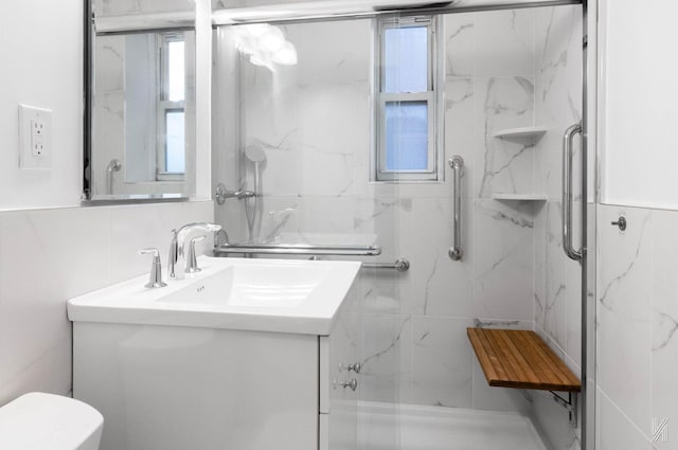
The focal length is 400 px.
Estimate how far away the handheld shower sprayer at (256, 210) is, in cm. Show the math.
Edge pixels: (253, 143), (258, 241)
Real span ≈ 37.3 cm
Span in the image = √((258 - 253)² + (241 - 143)²) = 98 px
Distance from the camera = focal length × real span / span in the image = 400 × 37.3 / 98 = 152.2 cm
